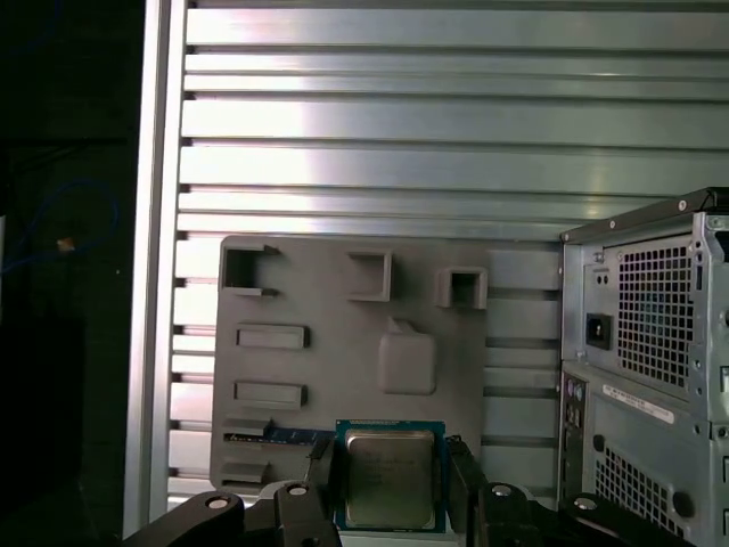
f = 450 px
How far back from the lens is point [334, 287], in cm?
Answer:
36.5 centimeters.
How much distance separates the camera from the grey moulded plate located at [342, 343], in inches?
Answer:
14.3 inches.
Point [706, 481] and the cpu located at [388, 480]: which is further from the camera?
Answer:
Point [706, 481].
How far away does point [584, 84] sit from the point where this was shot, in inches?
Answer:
14.4 inches.
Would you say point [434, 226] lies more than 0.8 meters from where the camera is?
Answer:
No.
